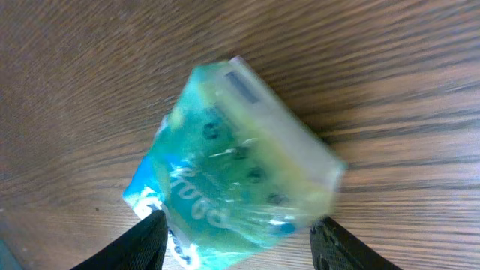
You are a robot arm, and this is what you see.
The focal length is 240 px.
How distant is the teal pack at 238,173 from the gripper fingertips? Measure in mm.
34 millimetres

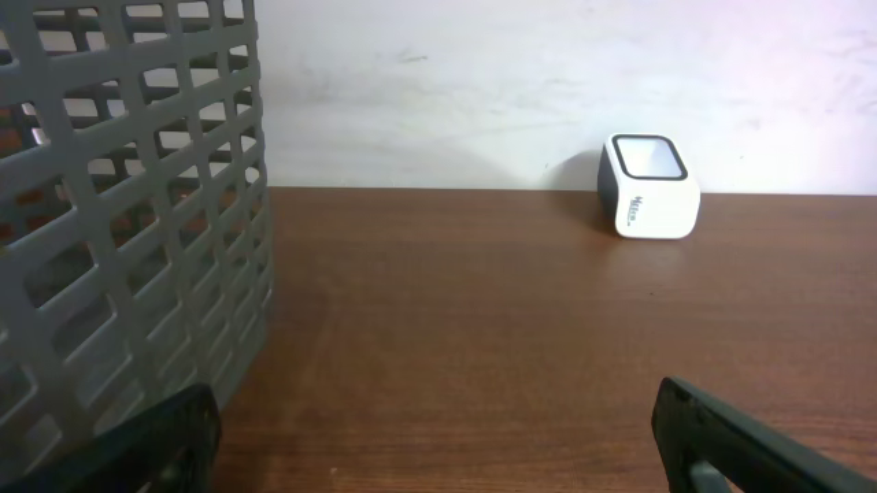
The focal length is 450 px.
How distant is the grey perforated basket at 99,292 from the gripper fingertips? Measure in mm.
141 millimetres

